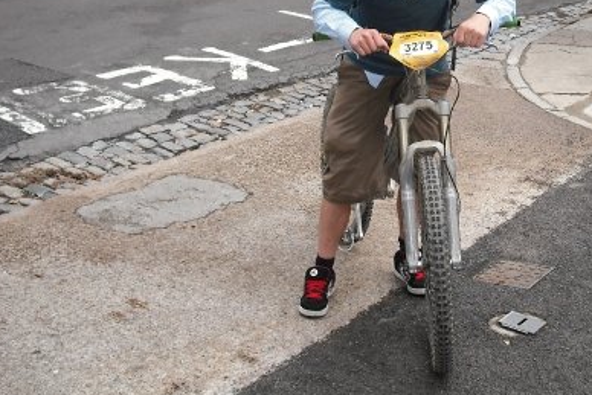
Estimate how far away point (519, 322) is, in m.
4.324
